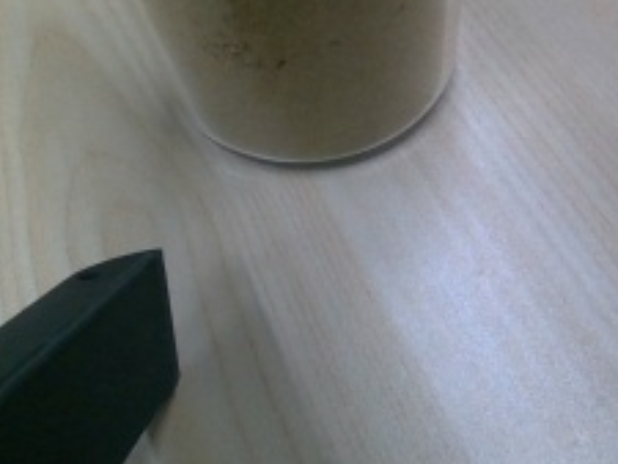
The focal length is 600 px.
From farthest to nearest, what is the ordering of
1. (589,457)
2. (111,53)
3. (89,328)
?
(111,53), (589,457), (89,328)

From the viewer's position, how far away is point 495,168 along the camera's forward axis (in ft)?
0.467

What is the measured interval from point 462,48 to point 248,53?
0.224 ft

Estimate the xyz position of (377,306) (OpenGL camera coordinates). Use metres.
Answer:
(0.015, -0.016, -0.130)

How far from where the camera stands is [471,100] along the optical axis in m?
0.153

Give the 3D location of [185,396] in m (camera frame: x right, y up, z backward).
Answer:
(-0.024, -0.033, -0.127)

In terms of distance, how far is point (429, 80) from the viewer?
0.143 meters

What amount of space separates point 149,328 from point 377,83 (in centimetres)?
7.4

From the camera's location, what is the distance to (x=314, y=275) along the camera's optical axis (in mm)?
136

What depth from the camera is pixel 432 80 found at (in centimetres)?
14.4

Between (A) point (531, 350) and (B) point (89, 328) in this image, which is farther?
(A) point (531, 350)

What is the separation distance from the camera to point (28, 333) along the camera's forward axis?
7.4 cm

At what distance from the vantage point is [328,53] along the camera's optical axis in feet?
0.405

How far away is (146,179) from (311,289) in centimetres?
5.3

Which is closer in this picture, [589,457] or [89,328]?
[89,328]

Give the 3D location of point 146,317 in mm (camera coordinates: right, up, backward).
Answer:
(-22, -12, -90)

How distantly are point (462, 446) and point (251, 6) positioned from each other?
0.303 ft

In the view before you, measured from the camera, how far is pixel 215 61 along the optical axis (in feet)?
0.426

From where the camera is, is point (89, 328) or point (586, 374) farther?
point (586, 374)

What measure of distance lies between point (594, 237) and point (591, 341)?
0.026 metres

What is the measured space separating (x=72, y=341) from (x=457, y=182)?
9.6 cm

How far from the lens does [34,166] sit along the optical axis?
0.164m

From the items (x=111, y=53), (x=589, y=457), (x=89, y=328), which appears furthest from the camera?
(x=111, y=53)
